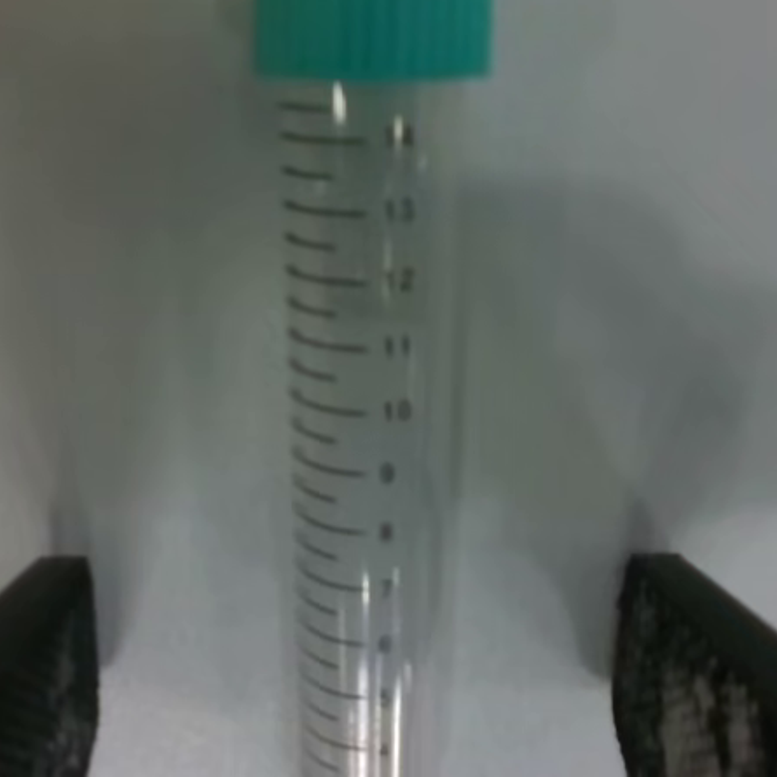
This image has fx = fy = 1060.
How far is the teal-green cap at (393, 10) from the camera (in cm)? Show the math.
Physical size ~ 2.3 cm
Edge pixels: (255, 10), (491, 10)
Size in the image = 491 - 255 = 236 px
Depth = focal length * physical size / size in the image = 1060 * 2.3 / 236 = 10.3 cm
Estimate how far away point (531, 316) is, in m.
0.118
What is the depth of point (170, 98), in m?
0.112
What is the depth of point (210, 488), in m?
0.123
